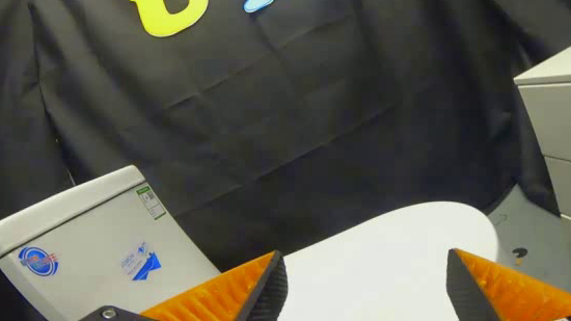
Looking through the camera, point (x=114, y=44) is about 1.118 m away.
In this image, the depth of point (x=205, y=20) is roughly 1.110 m.
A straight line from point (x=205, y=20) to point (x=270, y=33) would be 0.256 m long.
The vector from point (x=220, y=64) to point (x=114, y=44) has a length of 0.459 m.
